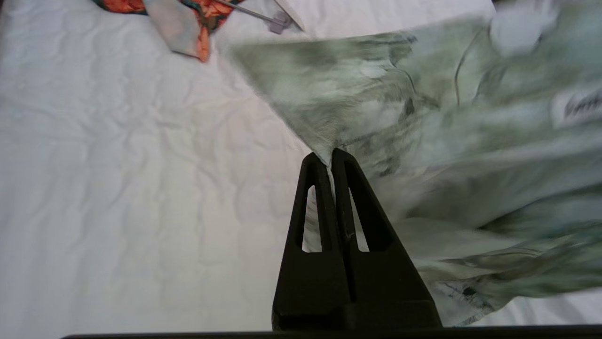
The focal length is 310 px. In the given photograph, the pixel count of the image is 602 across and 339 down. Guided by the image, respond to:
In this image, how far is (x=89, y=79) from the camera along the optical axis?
0.62 metres

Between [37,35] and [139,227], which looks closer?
[139,227]

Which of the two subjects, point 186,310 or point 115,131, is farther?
point 115,131

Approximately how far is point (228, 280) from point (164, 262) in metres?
0.11

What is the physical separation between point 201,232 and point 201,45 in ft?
1.34

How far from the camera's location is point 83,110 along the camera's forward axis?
588 mm

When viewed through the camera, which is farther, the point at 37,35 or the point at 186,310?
the point at 37,35

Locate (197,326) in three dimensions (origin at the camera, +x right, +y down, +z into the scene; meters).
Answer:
(-0.159, 0.238, 0.463)

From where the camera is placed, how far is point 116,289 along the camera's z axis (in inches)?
18.64

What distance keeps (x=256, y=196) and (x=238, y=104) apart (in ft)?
0.66

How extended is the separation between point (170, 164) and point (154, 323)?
10.60 inches

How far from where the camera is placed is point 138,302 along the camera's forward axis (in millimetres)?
469

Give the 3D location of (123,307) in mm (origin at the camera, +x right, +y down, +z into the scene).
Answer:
(-276, 209, 465)

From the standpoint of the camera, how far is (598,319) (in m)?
0.49

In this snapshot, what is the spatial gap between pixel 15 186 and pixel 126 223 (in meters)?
0.21

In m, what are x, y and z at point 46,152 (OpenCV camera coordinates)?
(-0.467, -0.036, 0.548)

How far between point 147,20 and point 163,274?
566mm

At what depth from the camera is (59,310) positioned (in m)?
0.46

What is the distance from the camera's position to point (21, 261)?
1.561ft

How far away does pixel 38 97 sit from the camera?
590 millimetres

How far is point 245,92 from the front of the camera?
63.5cm
